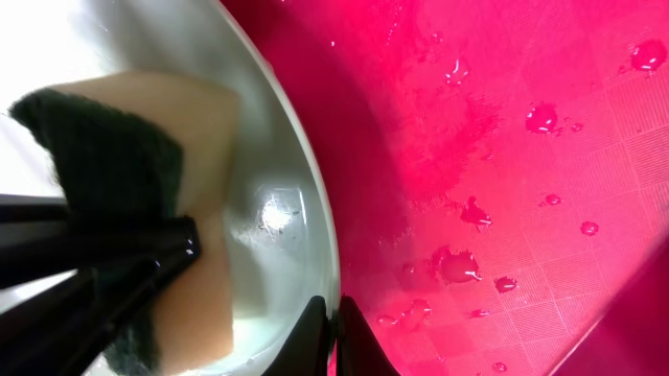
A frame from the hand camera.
Prompt: Check: the sponge at (133, 128) lies to the left of the end effector?
Options: Yes | No
Response: Yes

Prompt: Do you know how far the fingertips are from the white plate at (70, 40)?
Options: 0.114 m | 0.451 m | 0.896 m | 0.227 m
Response: 0.114 m

